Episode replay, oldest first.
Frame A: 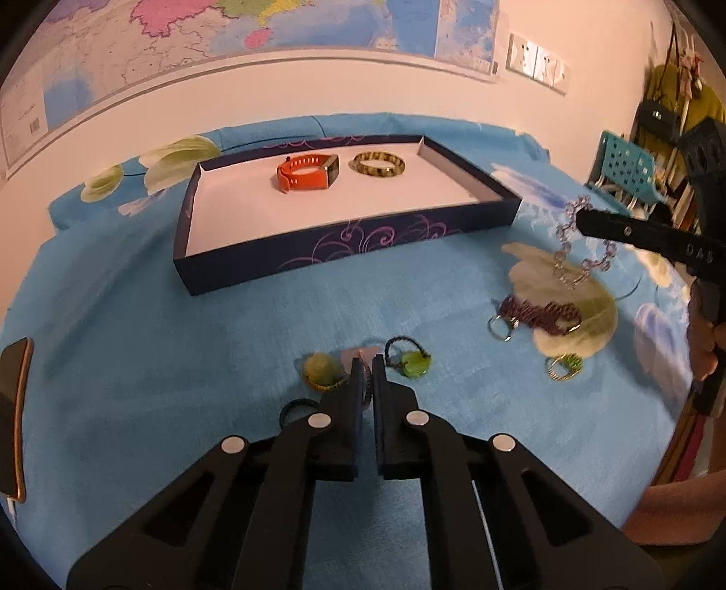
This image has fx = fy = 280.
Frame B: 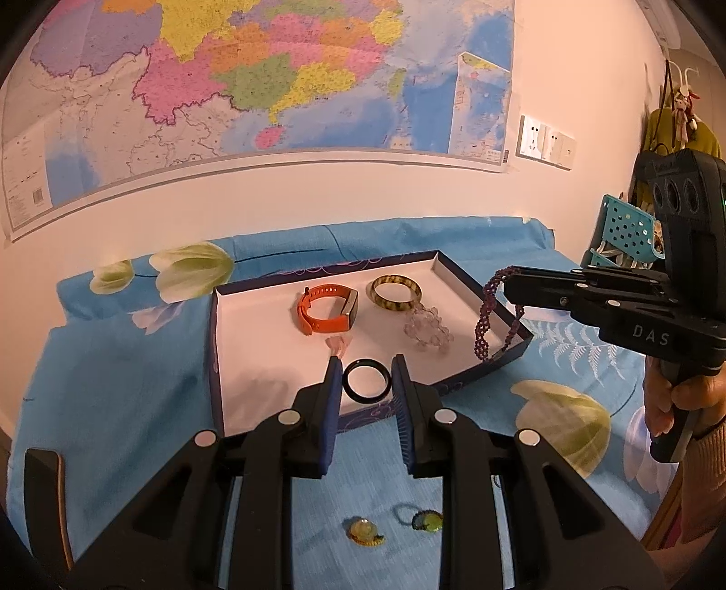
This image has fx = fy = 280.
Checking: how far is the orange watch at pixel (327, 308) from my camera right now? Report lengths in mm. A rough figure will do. 305
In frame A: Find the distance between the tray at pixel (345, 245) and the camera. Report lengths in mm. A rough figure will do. 188
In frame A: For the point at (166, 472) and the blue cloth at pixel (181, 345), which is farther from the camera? blue cloth at pixel (181, 345)
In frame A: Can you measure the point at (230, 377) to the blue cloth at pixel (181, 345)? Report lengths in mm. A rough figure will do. 40
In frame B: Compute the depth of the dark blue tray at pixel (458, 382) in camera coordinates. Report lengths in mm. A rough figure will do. 221
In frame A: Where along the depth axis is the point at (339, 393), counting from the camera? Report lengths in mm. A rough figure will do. 95
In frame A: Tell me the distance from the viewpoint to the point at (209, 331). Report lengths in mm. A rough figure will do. 144
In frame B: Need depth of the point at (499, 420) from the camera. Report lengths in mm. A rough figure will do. 205
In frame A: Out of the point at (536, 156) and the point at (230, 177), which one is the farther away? point at (536, 156)
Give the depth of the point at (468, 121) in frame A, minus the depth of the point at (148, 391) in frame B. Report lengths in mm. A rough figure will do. 246
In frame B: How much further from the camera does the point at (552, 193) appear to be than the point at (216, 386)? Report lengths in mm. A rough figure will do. 367
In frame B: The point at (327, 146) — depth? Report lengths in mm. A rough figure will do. 334
